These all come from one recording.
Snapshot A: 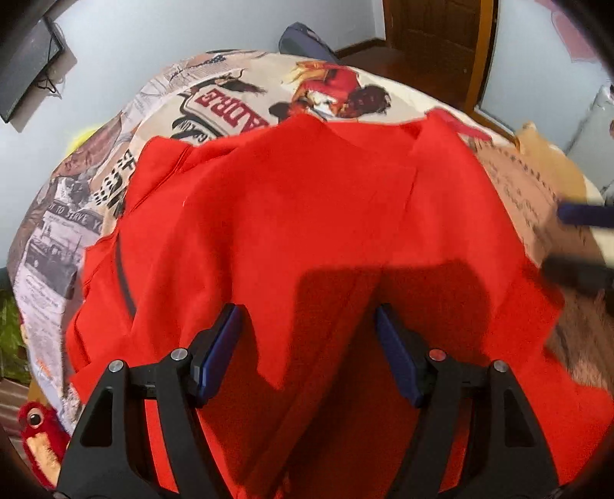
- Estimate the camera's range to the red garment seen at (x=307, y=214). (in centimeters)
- Its depth is about 12.7 cm.
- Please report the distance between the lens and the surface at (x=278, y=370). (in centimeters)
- Close to 9.5 cm.
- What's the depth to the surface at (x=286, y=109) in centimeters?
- The depth is 25.9 cm.
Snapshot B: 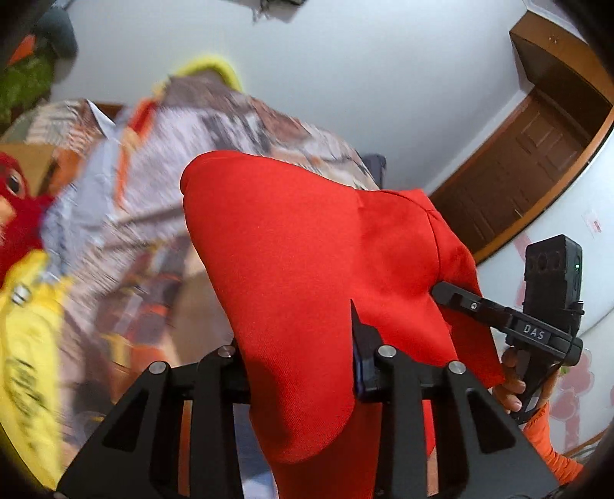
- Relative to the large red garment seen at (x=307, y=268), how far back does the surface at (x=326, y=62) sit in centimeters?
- The gap is 87.8 cm.
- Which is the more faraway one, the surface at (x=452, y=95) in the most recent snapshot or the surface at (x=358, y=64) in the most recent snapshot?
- The surface at (x=452, y=95) in the most recent snapshot is farther.
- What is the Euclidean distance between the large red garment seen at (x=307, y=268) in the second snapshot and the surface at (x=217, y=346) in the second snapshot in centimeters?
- About 23.9 cm.
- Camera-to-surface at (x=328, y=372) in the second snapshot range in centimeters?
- Roughly 8.1 cm from the viewpoint.
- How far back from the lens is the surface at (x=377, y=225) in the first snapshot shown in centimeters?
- The surface at (x=377, y=225) in the first snapshot shown sits about 12.0 cm away.
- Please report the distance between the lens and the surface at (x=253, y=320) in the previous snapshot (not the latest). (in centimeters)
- The camera is 10.8 cm from the surface at (x=253, y=320) in the previous snapshot (not the latest).
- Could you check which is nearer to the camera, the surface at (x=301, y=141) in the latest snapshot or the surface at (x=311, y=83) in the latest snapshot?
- Closer: the surface at (x=301, y=141) in the latest snapshot
